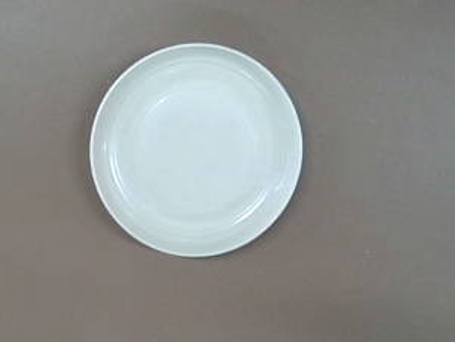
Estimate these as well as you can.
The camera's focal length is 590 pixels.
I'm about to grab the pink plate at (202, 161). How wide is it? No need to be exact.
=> I can't tell, because I don't see any pink plate.
